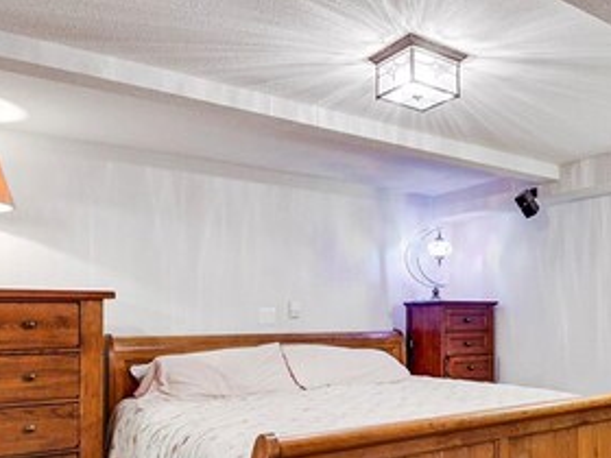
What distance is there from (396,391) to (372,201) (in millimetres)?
1821

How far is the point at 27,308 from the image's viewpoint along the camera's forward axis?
125 inches

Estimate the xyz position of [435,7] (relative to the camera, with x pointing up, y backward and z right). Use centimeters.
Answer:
(70, -209, 43)

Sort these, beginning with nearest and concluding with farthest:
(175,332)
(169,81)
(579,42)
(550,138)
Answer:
(579,42) → (169,81) → (550,138) → (175,332)

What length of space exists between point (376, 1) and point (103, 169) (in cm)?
240

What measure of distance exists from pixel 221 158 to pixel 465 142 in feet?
5.07

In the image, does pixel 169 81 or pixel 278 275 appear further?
pixel 278 275

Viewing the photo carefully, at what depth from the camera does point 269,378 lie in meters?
3.61

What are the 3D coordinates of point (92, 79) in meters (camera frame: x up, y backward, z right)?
(0.53, -2.71, -0.75)

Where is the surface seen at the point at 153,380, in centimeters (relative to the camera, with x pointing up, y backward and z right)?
(-81, -351, -77)

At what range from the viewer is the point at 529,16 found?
207 centimetres

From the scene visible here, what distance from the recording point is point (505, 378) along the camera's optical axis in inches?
174

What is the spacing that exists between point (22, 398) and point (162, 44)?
1.70m

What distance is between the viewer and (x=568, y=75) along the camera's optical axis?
2.51 meters

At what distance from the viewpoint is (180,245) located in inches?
164

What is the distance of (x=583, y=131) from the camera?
3.20 meters

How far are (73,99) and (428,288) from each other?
112 inches

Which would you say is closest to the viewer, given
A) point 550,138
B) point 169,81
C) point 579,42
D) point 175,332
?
point 579,42

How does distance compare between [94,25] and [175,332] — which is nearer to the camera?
[94,25]

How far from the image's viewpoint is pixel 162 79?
2821 mm

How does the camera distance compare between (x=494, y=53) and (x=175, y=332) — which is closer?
(x=494, y=53)

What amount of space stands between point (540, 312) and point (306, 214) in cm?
178

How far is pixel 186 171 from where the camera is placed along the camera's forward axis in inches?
167
